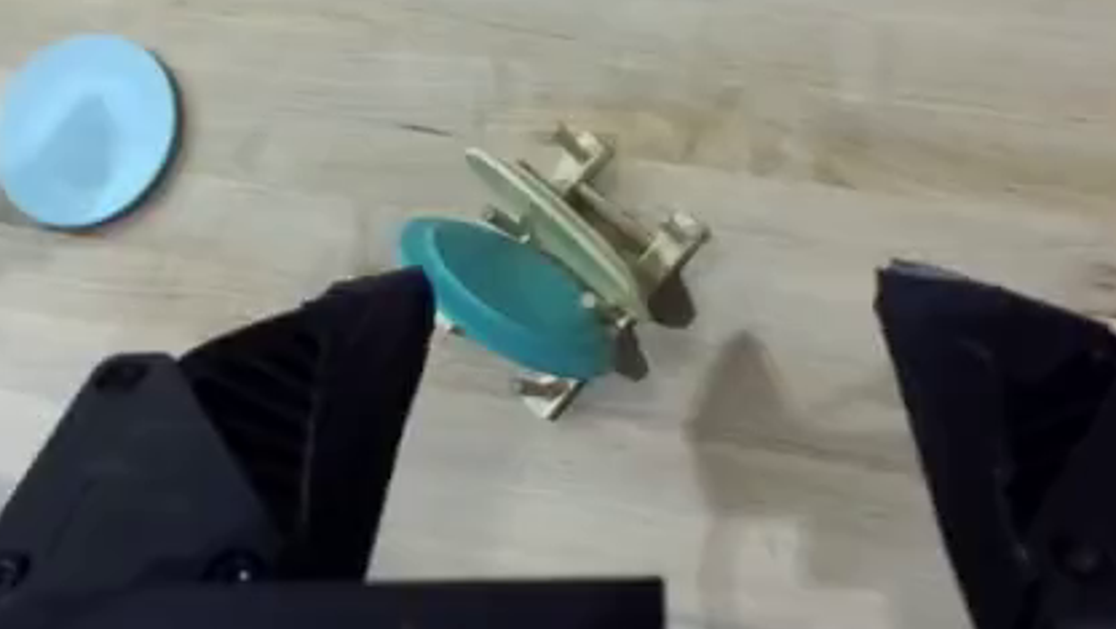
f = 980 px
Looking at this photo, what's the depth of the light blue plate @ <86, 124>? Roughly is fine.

57 centimeters

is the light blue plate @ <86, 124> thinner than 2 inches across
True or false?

false

